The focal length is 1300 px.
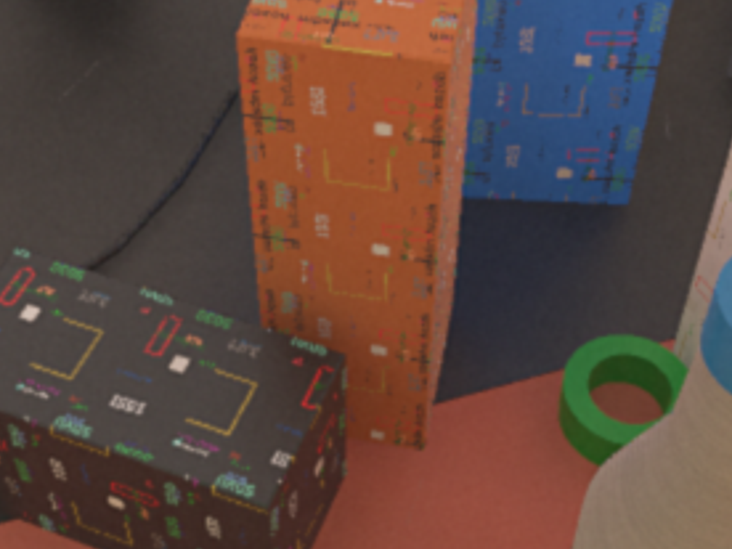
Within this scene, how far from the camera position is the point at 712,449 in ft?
0.904

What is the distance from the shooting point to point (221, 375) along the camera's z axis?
430 mm

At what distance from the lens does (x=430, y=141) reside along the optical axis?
0.375 metres

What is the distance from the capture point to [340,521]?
0.484m
